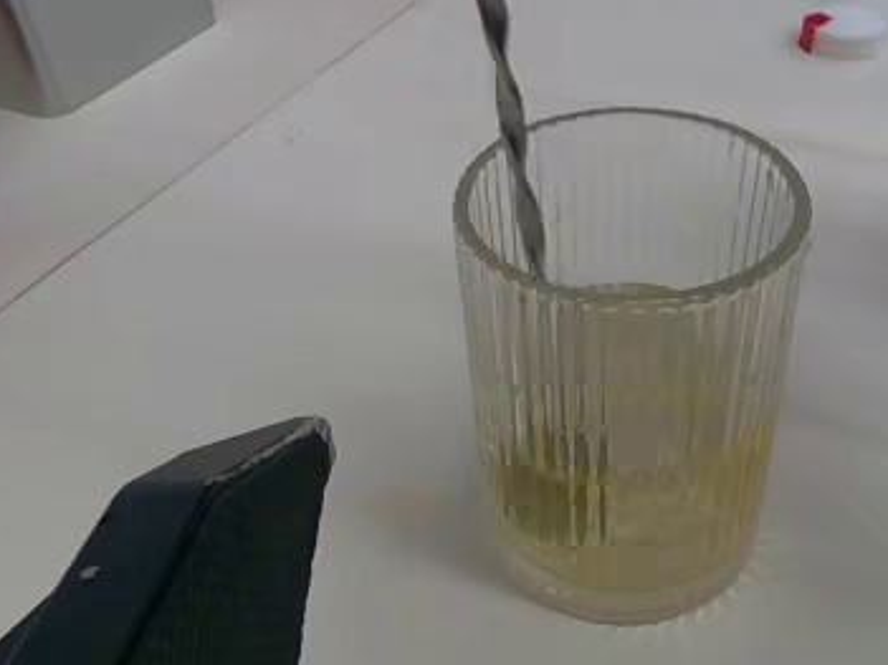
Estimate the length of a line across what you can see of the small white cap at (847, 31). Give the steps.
Real size ≈ 3.8 cm
Endpoints: (800, 31), (886, 31)
Size in the image = 886 − 800 = 86 px
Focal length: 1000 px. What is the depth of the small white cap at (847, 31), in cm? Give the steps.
Distance = focal length × real size / size in the image = 1000 × 3.8 / 86 = 44.2 cm
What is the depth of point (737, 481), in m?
0.21
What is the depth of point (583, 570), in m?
0.22
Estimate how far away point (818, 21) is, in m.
0.44
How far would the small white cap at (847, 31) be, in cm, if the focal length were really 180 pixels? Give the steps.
Distance = focal length × real size / size in the image = 180 × 3.8 / 86 = 8.0 cm
